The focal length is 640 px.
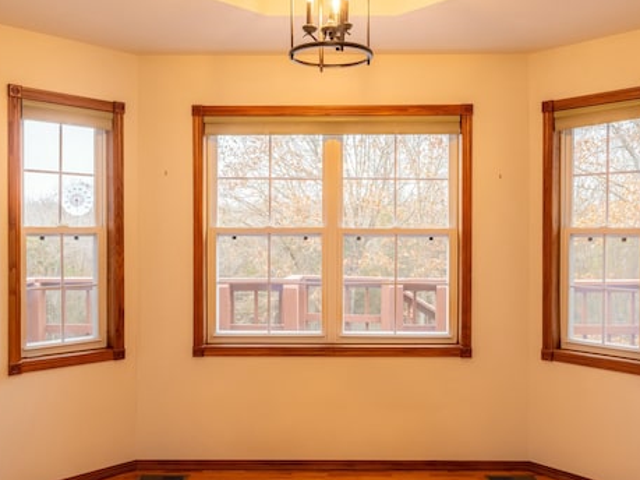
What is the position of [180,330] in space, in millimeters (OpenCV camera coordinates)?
(-885, 571, 4114)

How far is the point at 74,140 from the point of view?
153 inches

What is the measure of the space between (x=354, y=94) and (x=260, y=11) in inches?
35.0

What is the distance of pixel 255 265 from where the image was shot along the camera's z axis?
417cm

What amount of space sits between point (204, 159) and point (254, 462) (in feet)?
6.41

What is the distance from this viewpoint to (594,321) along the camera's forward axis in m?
3.84

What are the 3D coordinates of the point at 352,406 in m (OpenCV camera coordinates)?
(0.20, 1.06, 4.09)

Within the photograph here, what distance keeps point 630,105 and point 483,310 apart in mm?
1488

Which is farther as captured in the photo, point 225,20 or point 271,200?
point 271,200

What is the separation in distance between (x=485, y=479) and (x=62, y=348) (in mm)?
2684

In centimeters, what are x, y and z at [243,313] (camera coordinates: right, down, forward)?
(-50, 47, 419)

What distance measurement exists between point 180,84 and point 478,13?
1.88 m

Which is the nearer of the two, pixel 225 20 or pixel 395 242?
pixel 225 20

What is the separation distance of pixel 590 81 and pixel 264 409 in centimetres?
283

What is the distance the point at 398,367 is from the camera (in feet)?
13.4

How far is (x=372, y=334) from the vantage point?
13.6ft

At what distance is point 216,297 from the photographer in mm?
4184

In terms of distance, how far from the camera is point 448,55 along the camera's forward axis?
4039mm

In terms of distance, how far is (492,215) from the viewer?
403cm

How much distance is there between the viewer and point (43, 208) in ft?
12.5

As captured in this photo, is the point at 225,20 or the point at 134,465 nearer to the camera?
the point at 225,20
